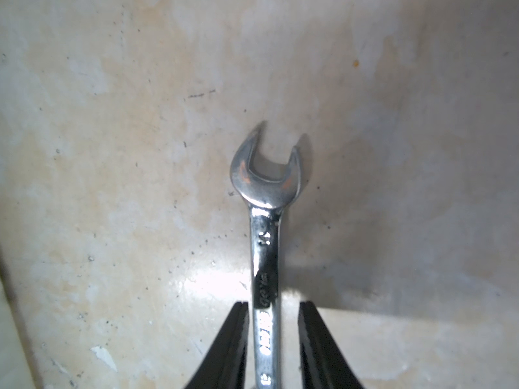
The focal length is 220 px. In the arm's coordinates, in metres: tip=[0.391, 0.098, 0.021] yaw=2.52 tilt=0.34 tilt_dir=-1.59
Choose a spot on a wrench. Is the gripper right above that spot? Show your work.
Wrench: pixel (267, 195)
Going straight down, the gripper lands at: (263, 310)
Gap right in the picture ~ 0.001 m
Gap up in the picture ~ 0.050 m
Picture right, in the arm's axes = (cos(yaw), sin(yaw)) = (cos(2.52), sin(2.52)) = (-0.813, 0.582)
Picture up, in the arm's axes = (-sin(yaw), cos(yaw)) = (-0.582, -0.813)
Move = gap right * picture right + gap up * picture up = 0.001 * (-0.813, 0.582) + 0.050 * (-0.582, -0.813) = (-0.030, -0.040) m
New position = tip + move = (0.391, 0.098) + (-0.030, -0.040) = (0.361, 0.058) m
Length of the move = sqrt((-0.030)**2 + (-0.040)**2) = 0.050 m
Lined up (within 0.02 m)? 0.050 >= 0.02, so no
